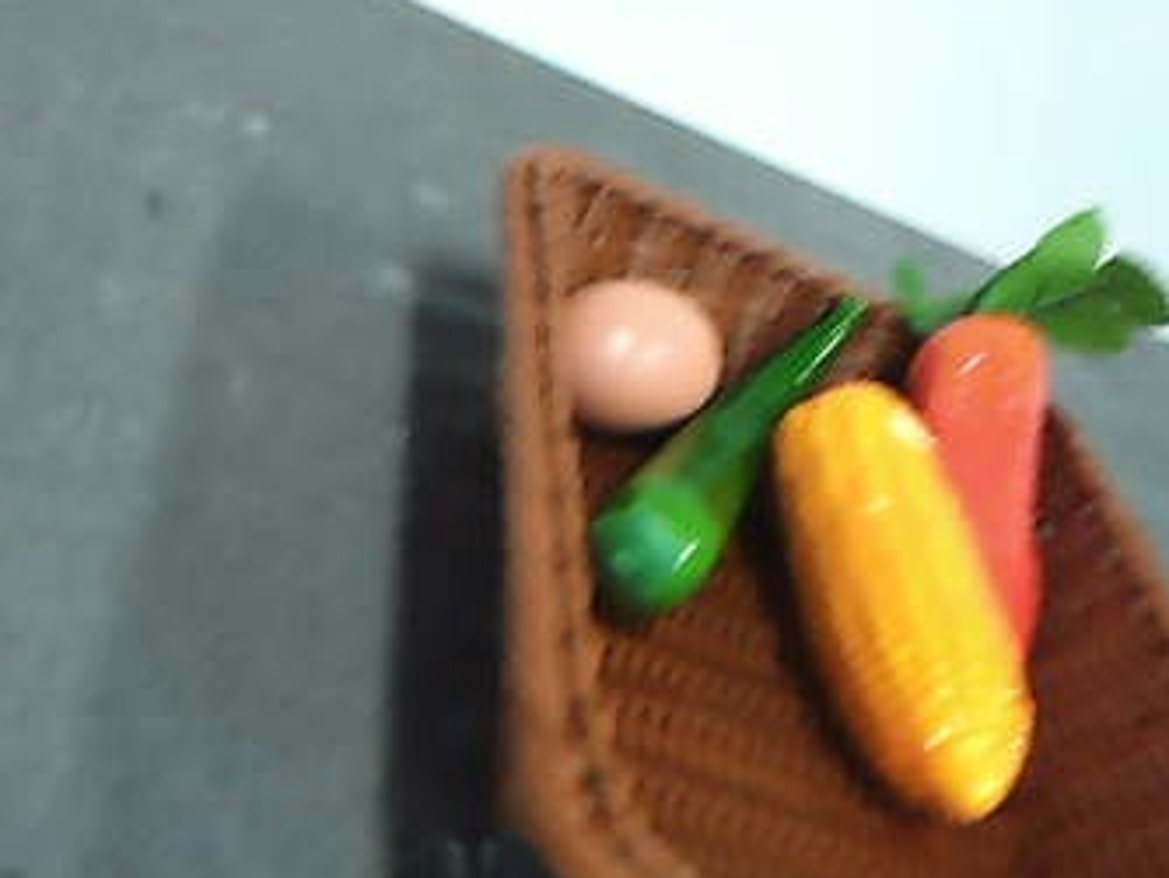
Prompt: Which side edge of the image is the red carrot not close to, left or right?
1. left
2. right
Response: 1

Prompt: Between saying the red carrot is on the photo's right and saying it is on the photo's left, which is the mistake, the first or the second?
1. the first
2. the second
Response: 2

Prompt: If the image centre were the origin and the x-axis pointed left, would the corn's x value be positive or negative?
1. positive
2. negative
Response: 2

